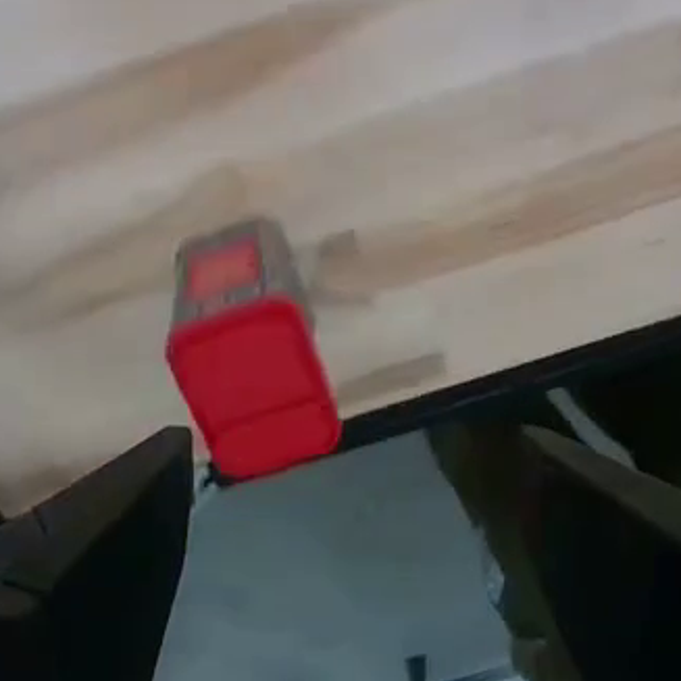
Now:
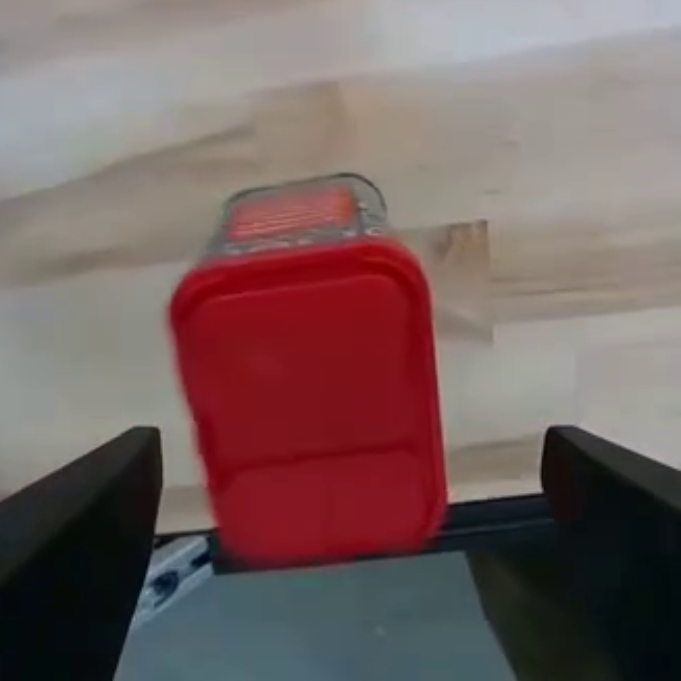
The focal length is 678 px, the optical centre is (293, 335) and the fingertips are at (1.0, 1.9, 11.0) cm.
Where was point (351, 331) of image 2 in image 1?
[267, 348]
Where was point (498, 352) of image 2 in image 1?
[378, 311]
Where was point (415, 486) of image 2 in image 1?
[321, 420]
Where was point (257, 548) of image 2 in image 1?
[240, 470]
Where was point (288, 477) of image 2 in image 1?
[250, 429]
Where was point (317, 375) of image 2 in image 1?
[254, 374]
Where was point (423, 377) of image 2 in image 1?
[312, 365]
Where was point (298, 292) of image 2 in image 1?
[235, 334]
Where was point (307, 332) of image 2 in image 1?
[244, 353]
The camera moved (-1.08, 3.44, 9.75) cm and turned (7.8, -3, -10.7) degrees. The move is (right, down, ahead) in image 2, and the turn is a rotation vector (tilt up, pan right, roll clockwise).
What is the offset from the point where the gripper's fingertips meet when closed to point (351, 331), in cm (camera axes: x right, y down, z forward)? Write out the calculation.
Match in image 1: (267, 348)
Lens distortion: small
Corrected for the turn = (267, 348) rotated by (-7.8, 3, 10.7) degrees = (292, 439)
Shift in y = 439 - 331 = 108 px
Pixels from centre = 439 - 335 = 104 px
Depth = (focal length * move down - pixels from centre * move ahead) / shift = (678 * 3.44 - 104 * 9.75) / 108 = (2332.32 - 1014) / 108 = 1318.32 / 108 = 12.2 cm
Right of the camera = (x - centre x) * depth / focal length = (351 - 293) * 12.2 / 678 = 1.0 cm
Down from the camera = (y - centre y) * depth / focal length = (331 - 335) * 12.2 / 678 = -0.1 cm
From the fingertips = (right, down, depth) - fingertips = (1.0, -0.1, 12.2) - (1.0, 1.9, 11.0) = (0.0, -2.0, 1.2) cm
Is that point where the fingertips would close? no
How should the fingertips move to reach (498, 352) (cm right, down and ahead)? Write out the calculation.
Match in image 1: (378, 311)
Lens distortion: small
Corrected for the turn = (378, 311) rotated by (-7.8, 3, 10.7) degrees = (409, 423)
Shift in x = 409 - 498 = -89 px
Pixels from centre = 409 - 293 = 116 px
Depth = (focal length * move right - pixels from centre * move ahead) / shift = (678 * (-1.08) - 116 * 9.75) / (-89) = (-732.24 - 1131) / (-89) = -1863.24 / (-89) = 20.9 cm
Right of the camera = (x - centre x) * depth / focal length = (498 - 293) * 20.9 / 678 = 6.3 cm
Down from the camera = (y - centre y) * depth / focal length = (352 - 335) * 20.9 / 678 = 0.5 cm
From the fingertips = (right, down, depth) - fingertips = (6.3, 0.5, 20.9) - (1.0, 1.9, 11.0) = (5.3, -1.4, 9.9) cm
Is that point where the fingertips would close? no
